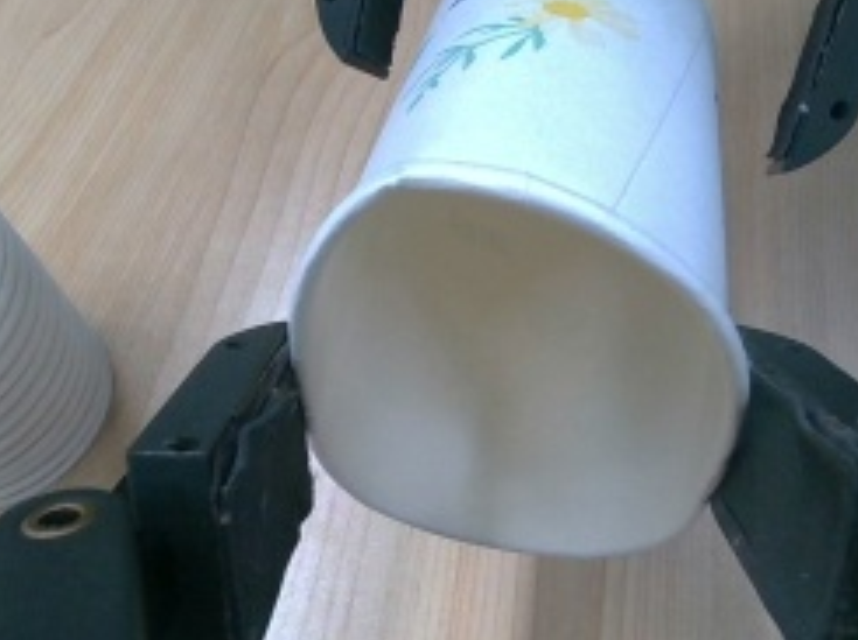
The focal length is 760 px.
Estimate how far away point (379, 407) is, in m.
0.10
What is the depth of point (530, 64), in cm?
8.7
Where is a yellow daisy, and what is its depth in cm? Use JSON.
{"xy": [597, 8], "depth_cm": 9.6}
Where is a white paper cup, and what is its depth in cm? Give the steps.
Location: (516, 347)
Endpoints: (306, 264), (723, 264)
Size in the image = 723 - 306 = 417 px
True size ≈ 4.6 cm
Distance = focal length × true size / size in the image = 760 × 4.6 / 417 = 8.4 cm
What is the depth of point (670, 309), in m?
0.08
